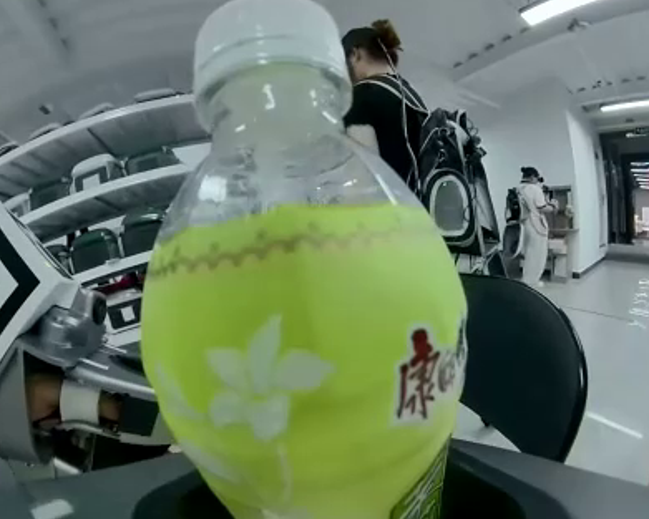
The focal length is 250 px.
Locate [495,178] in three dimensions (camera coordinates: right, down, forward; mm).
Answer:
(2608, -1385, 3454)

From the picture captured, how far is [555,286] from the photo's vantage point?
7.688ft

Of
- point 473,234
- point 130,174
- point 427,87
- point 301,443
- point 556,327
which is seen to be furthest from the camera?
point 427,87

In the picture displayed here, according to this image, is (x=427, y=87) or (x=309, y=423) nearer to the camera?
(x=309, y=423)

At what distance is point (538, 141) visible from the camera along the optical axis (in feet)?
9.059

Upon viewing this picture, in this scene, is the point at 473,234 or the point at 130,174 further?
the point at 130,174

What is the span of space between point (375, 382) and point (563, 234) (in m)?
3.917

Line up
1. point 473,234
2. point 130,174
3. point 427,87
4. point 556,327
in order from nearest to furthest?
1. point 556,327
2. point 473,234
3. point 130,174
4. point 427,87

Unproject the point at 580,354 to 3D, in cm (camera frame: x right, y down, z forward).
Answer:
(25.9, 8.2, 16.8)

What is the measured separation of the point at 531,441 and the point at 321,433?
30.0 cm

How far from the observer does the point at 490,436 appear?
0.732 metres

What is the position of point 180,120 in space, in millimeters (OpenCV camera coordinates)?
(-904, -906, 1454)

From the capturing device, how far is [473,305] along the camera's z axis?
0.306 m

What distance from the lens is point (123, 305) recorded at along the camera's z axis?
4.136ft

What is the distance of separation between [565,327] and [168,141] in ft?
7.283

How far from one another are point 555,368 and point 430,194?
50.1cm

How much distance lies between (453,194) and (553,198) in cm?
350.0

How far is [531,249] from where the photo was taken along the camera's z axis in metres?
2.447

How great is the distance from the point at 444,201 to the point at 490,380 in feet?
1.525

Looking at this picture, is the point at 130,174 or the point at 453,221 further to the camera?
the point at 130,174

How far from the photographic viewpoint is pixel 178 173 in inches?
50.69

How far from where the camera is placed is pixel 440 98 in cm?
335.8

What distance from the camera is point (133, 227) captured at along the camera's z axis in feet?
4.112
